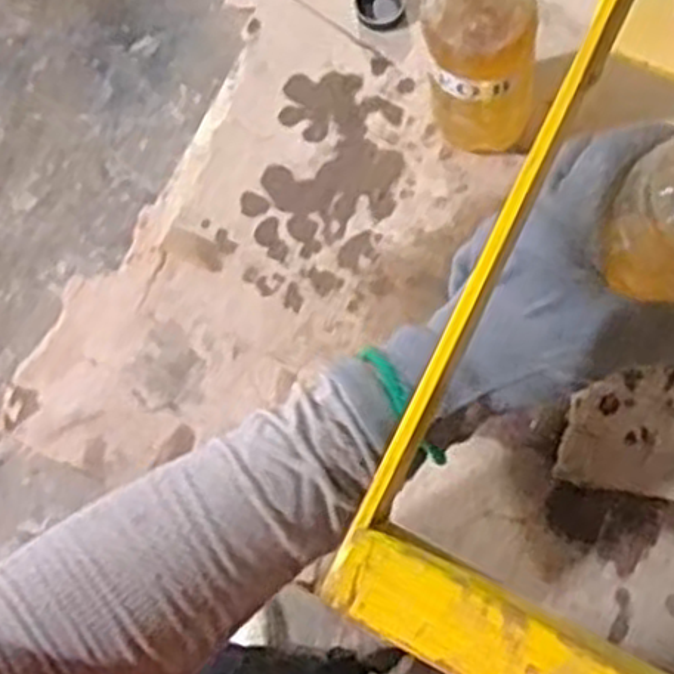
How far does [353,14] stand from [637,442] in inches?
11.63

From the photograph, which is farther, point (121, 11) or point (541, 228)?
point (121, 11)

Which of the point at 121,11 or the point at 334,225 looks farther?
the point at 121,11

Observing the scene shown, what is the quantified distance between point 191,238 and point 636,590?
0.297m

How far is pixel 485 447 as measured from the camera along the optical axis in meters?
0.529

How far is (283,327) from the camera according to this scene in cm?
56.1

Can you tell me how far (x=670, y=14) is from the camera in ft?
0.852

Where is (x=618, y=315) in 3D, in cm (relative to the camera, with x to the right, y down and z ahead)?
(10.1, -0.7, 36.4)

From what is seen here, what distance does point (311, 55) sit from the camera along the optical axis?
60.2 centimetres

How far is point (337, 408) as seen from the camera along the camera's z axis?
0.372 m

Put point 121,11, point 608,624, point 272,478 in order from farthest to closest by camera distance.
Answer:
point 121,11 → point 608,624 → point 272,478

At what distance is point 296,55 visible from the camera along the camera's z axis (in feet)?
1.977

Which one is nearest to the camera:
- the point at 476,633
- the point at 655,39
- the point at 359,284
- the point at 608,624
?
the point at 655,39

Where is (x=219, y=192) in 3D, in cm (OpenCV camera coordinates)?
(-6.6, -8.2, 58.6)

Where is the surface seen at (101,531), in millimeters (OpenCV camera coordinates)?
(-79, 65, 372)

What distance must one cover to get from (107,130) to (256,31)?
945 mm

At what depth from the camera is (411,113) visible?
1.909 feet

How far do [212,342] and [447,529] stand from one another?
15.8cm

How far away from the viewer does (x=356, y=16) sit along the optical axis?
0.597 m

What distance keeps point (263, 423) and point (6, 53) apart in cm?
132.6

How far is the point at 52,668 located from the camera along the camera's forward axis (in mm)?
355

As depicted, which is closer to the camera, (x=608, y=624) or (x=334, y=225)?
(x=608, y=624)

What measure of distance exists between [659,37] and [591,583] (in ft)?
1.040
